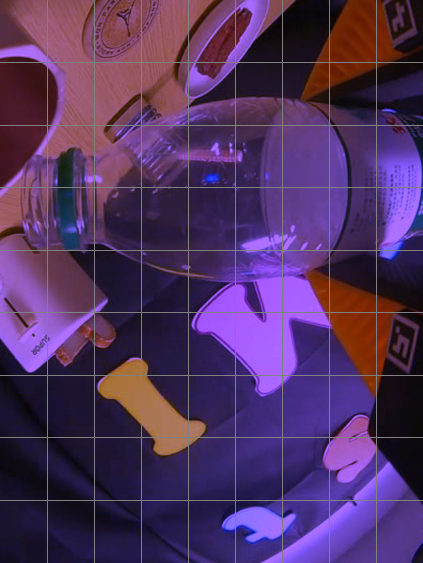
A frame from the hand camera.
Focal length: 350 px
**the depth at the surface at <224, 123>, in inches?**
around 3.7 inches

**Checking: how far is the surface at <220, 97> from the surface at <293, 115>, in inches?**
around 23.5 inches

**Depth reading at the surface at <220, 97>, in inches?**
around 24.0 inches

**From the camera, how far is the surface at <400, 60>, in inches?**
around 2.6 inches

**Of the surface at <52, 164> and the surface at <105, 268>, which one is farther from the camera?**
the surface at <105, 268>

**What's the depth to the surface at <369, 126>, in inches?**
around 4.0 inches

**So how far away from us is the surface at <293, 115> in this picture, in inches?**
around 3.8 inches

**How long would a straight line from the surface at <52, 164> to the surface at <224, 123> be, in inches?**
around 2.4 inches

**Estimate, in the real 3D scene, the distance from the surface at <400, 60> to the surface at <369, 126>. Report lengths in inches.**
around 1.4 inches

